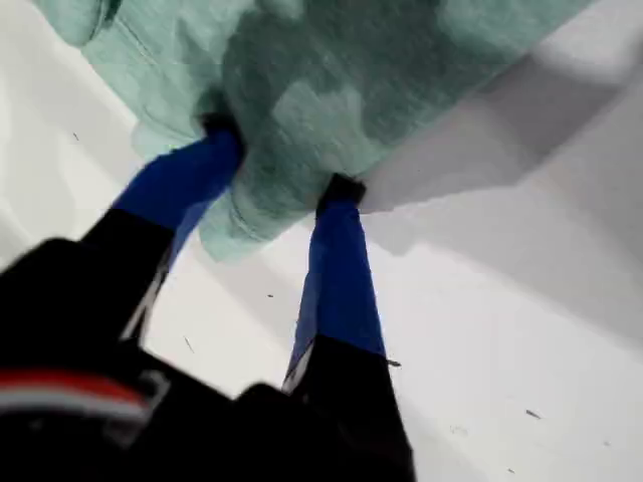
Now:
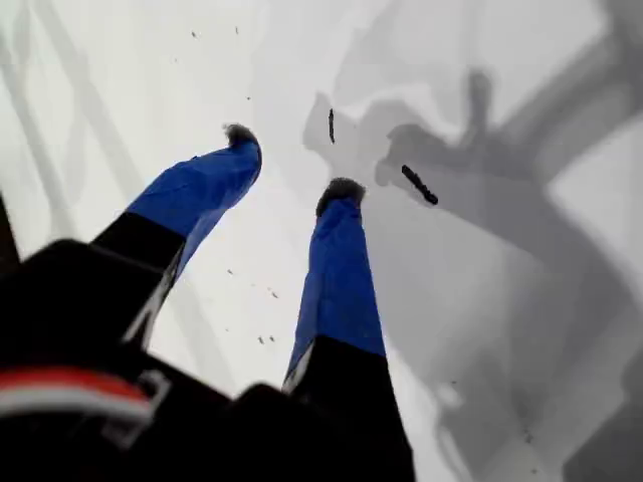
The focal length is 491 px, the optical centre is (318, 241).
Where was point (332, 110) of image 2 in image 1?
out of view
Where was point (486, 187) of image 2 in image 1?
out of view
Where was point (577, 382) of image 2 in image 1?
out of view
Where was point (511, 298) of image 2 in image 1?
out of view
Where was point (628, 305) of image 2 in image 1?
out of view
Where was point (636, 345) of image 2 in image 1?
out of view
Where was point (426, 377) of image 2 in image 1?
out of view
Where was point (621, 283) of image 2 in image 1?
out of view
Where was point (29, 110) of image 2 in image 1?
out of view
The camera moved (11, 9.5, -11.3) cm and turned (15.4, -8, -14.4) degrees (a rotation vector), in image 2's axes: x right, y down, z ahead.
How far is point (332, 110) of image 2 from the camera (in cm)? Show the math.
Same point in image 1: out of view, so can't triangulate
Estimated depth: about 16.6 cm
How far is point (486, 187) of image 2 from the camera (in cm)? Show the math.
Same point in image 1: out of view, so can't triangulate
Estimated depth: about 13.5 cm
